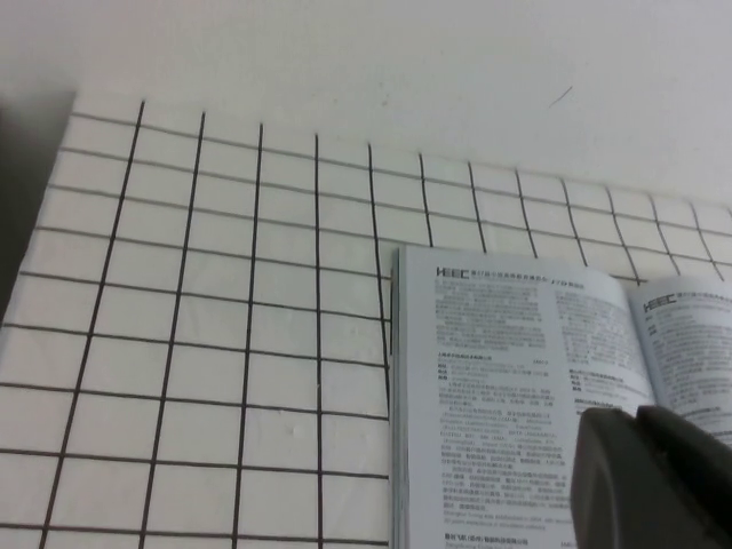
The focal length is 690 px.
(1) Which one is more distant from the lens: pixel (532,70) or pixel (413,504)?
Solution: The farther one is pixel (532,70).
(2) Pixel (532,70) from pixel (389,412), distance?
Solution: Roughly 313 millimetres in a straight line.
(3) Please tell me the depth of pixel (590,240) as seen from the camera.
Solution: It's roughly 677 millimetres from the lens.
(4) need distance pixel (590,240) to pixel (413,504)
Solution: Close to 348 millimetres.
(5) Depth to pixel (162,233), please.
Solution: Maybe 529 millimetres.
